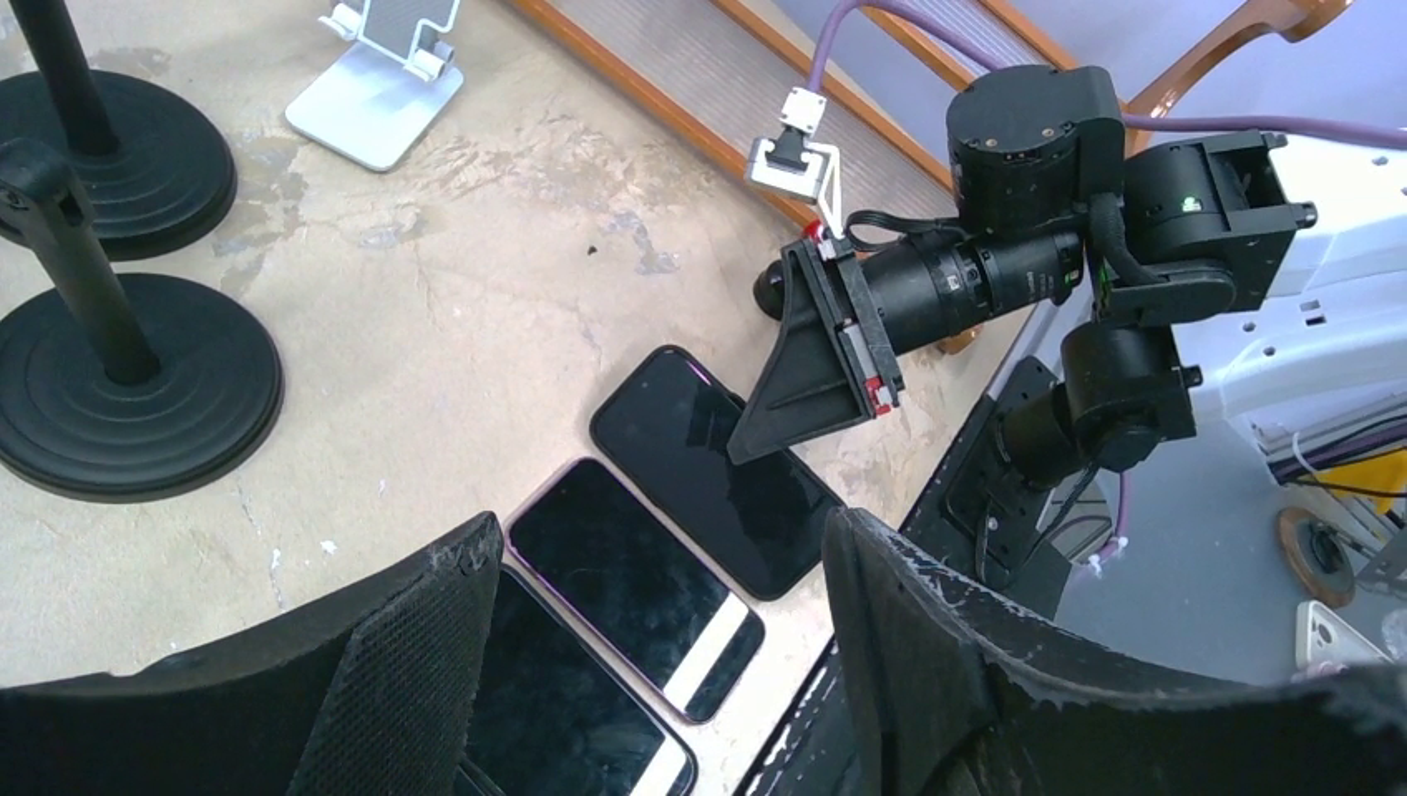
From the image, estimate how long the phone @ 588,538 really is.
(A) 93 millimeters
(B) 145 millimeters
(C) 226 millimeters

B

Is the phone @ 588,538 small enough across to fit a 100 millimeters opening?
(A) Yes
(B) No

A

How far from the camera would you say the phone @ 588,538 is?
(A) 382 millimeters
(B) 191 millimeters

A

